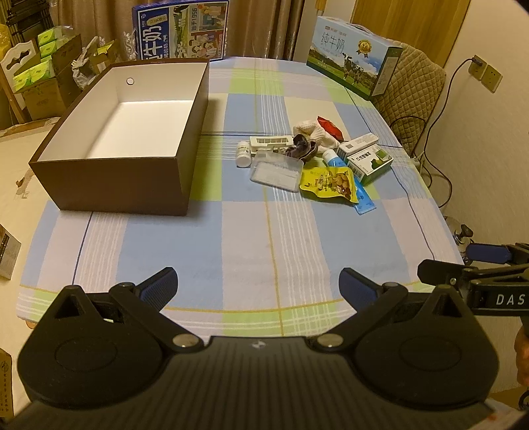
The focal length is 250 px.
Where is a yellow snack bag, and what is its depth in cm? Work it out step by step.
Position in the image: (324, 181)
Edges: (301, 176), (355, 186)
Size in pixels = √((355 - 301)² + (186 - 176)²) = 55 px
True size ≈ 9.9 cm
Depth = focal length · true size / size in pixels = 250 · 9.9 / 55 = 45.0 cm
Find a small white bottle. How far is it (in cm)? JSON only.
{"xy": [243, 155], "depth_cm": 41.4}
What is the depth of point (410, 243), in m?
0.371
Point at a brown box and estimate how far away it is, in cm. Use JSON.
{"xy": [122, 148], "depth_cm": 42.2}
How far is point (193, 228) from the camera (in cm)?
34.4
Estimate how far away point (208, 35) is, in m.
0.606
